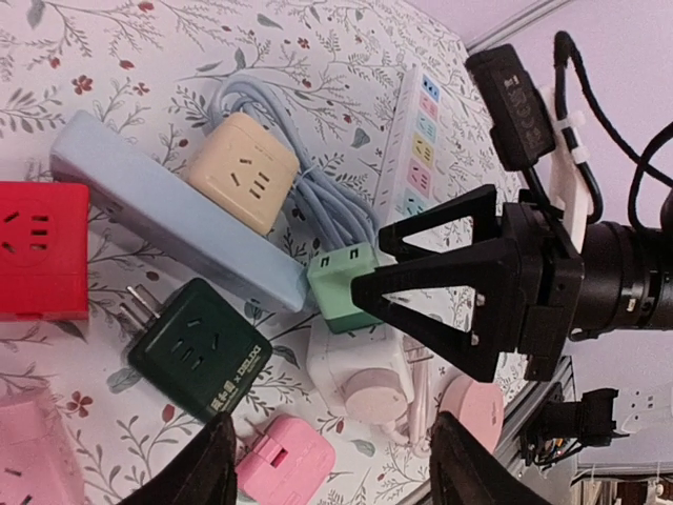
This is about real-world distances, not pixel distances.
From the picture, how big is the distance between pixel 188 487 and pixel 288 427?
17.2cm

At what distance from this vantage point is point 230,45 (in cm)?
28.4

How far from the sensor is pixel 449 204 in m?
0.204

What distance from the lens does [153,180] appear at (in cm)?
16.2

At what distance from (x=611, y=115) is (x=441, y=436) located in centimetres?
75.1

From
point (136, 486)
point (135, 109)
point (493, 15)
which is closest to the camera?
point (136, 486)

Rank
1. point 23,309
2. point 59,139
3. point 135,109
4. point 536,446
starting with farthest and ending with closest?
point 536,446 > point 135,109 > point 59,139 > point 23,309

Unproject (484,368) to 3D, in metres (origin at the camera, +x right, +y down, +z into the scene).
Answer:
(0.067, 0.054, 0.144)

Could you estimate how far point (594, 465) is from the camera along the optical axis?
0.551 metres

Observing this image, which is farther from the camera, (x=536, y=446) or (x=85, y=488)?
(x=536, y=446)

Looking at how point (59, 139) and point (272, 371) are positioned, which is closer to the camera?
point (59, 139)

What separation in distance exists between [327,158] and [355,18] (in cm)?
26.3

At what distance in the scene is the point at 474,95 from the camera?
24.49 inches

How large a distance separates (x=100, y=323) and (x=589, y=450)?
2.964 feet

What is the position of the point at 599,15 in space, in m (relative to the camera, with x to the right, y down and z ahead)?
(0.557, -0.485, 0.495)

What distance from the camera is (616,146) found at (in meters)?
0.529

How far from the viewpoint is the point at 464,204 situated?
19.9 centimetres

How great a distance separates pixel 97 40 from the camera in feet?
0.670

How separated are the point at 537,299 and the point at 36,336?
0.822 ft

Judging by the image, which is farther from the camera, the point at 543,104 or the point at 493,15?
the point at 493,15

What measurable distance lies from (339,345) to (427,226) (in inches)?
3.50

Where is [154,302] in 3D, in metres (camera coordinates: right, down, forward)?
(-0.109, 0.034, 0.198)

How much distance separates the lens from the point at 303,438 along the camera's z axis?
21.8 centimetres
